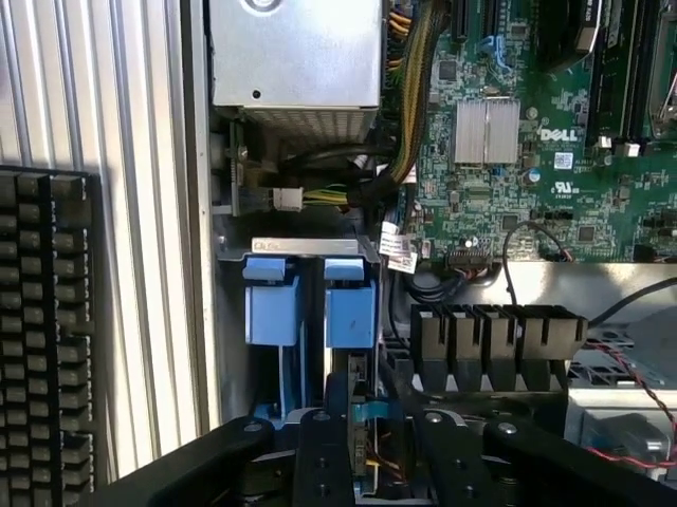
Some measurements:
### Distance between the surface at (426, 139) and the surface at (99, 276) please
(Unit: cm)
27.7 centimeters.

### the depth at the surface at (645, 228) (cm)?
30.9 centimeters.

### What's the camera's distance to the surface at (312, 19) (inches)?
5.9 inches.

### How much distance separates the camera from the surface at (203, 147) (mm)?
155 millimeters.

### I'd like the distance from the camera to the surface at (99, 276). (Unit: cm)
33.3 centimeters.

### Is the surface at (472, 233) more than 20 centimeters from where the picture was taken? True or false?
True.

